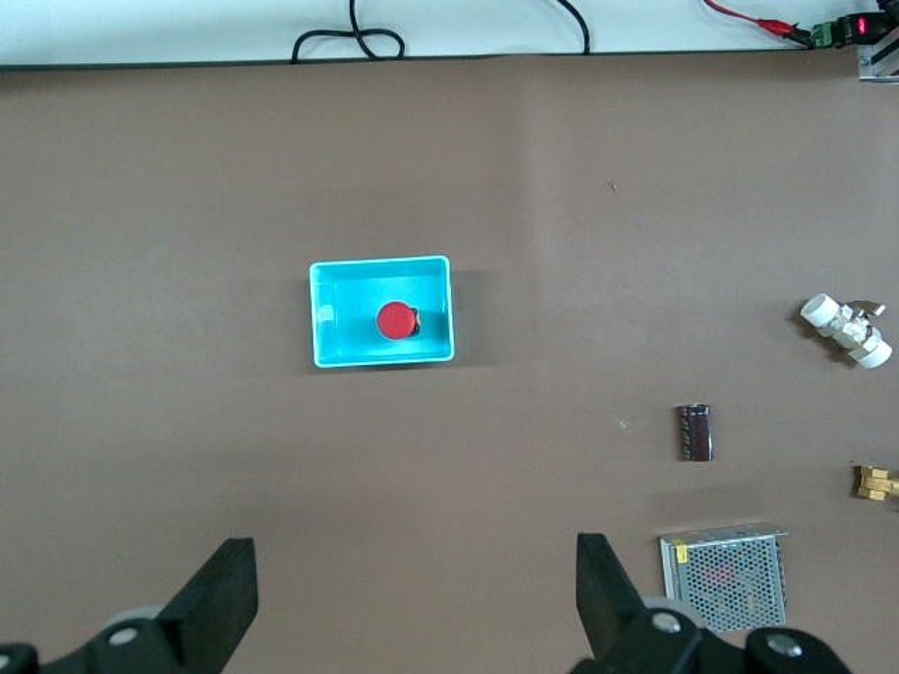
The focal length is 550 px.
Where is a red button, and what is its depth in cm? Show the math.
Position in the image: (398, 319)
Endpoints: (377, 320), (417, 320)
Size in the image = 417 - 377 = 40 px
Physical size ≈ 4.1 cm
Depth = focal length × physical size / size in the image = 550 × 4.1 / 40 = 56.4 cm
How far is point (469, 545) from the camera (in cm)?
62.3
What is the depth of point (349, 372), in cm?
62.8
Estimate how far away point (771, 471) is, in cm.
62.3
